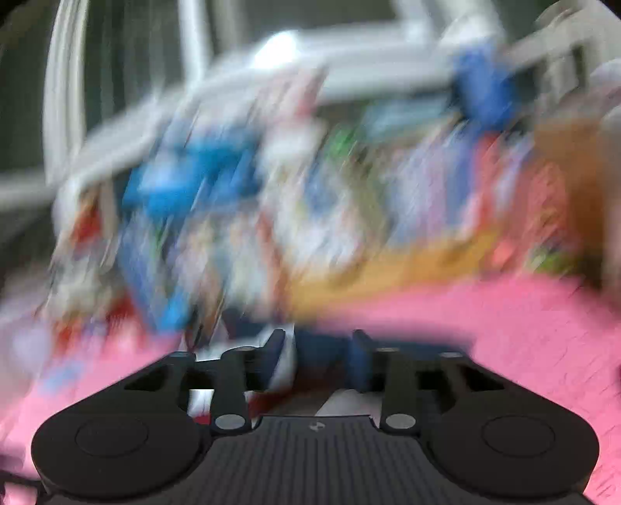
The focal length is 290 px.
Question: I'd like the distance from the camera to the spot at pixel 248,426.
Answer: 5.5 cm

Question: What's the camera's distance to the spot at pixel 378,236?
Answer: 61.7 cm

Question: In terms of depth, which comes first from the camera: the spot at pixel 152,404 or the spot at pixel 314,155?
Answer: The spot at pixel 152,404

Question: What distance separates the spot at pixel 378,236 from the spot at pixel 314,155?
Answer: 22.1 cm

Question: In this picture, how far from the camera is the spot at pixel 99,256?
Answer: 51.4 cm

